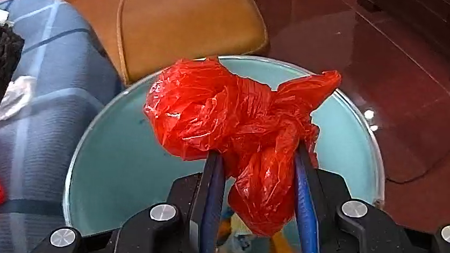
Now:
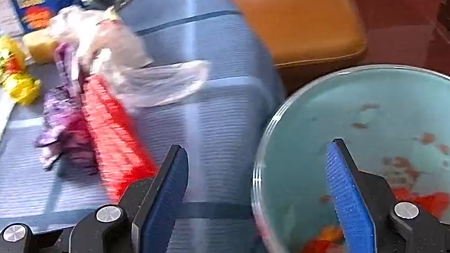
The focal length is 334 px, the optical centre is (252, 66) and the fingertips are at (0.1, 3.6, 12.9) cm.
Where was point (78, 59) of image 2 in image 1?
out of view
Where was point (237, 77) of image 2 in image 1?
[63, 90]
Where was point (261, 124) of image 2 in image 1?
[78, 129]
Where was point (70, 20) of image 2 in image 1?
out of view
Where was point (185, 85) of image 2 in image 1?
[16, 102]
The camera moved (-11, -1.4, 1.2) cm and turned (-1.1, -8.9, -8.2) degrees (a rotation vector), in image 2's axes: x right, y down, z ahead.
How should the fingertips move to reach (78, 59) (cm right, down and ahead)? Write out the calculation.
Same point in image 1: out of view, so can't triangulate
Depth ≈ 25.1 cm
Right of the camera ≈ -14.6 cm
Down from the camera ≈ -0.6 cm
Offset = (right, down, depth) − fingertips = (-14.6, -0.6, 25.1) − (0.1, 3.6, 12.9) = (-14.7, -4.2, 12.2) cm
Between the fingers? no
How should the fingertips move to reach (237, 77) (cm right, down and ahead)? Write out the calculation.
Same point in image 1: (63, 90)
Lens distortion: too large to triangulate
Depth ≈ 25.9 cm
Right of the camera = (x − centre x) × depth ÷ focal length = (237 − 252) × 25.9 ÷ 334 = -1.2 cm
Down from the camera = (y − centre y) × depth ÷ focal length = (77 − 66) × 25.9 ÷ 334 = 0.9 cm
Offset = (right, down, depth) − fingertips = (-1.2, 0.9, 25.9) − (0.1, 3.6, 12.9) = (-1.3, -2.7, 13.0) cm
Between the fingers? no
